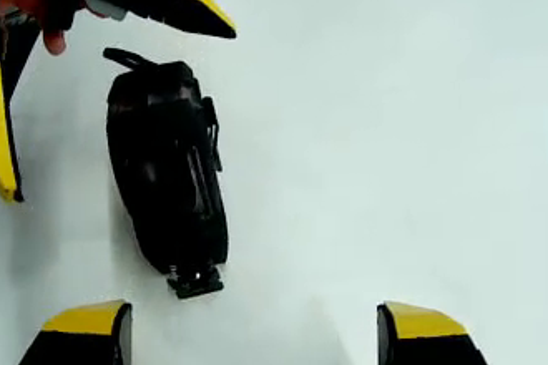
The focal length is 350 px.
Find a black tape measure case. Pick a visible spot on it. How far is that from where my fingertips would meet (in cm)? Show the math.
Where the fingertips would meet: pixel (253, 303), depth: about 12.5 cm
Black tape measure case: pixel (161, 128), depth: about 14.7 cm
Forward = object depth - fingertip depth = 14.7 - 12.5 = 2.2 cm
Right of the fingertips: about -3.9 cm
Down from the fingertips: about -6.8 cm
Distance = sqrt(forward^2 + right^2 + down^2) = sqrt(2.2^2 + (-3.9)^2 + (-6.8)^2) = 8.1 cm
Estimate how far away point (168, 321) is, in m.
0.157
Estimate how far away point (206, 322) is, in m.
0.156
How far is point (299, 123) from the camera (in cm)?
24.7
